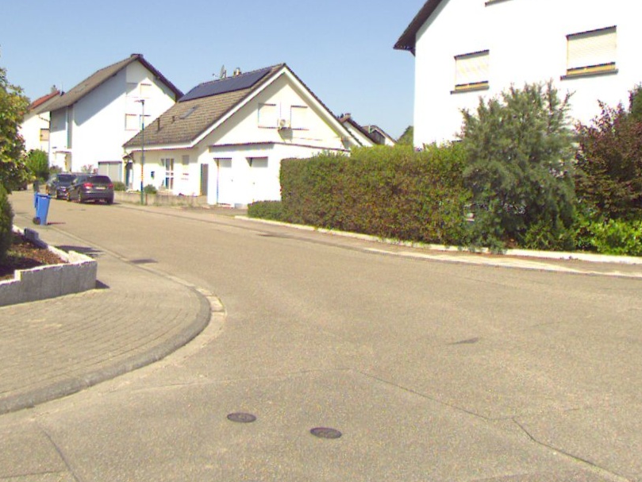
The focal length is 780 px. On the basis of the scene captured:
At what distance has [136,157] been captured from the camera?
50549mm

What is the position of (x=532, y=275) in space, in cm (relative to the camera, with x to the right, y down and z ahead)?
(346, 52, 1390)

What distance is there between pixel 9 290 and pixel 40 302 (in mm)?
408

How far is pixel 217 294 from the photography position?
10.2 meters

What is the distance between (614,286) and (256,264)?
5539 mm

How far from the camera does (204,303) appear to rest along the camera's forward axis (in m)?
9.44

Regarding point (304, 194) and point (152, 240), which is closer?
point (152, 240)

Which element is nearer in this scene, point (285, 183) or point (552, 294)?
point (552, 294)

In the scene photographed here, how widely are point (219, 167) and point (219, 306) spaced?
2979 cm

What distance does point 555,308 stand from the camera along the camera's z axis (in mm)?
10138

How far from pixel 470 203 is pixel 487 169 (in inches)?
38.3

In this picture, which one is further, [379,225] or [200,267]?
[379,225]

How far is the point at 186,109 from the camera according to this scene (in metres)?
46.4

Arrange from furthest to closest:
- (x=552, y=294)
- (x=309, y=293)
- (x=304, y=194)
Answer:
(x=304, y=194)
(x=552, y=294)
(x=309, y=293)

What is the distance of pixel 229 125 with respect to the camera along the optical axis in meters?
42.7

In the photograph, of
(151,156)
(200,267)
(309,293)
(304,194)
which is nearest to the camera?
(309,293)

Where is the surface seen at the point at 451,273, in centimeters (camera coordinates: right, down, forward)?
(208, 49, 1349)

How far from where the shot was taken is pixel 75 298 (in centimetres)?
863

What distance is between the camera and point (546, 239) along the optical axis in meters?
18.5

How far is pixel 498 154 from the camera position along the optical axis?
17.7 meters

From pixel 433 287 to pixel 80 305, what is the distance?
5184mm

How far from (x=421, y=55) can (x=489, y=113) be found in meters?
12.1

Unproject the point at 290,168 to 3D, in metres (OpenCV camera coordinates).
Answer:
(-0.96, -2.14, 24.16)
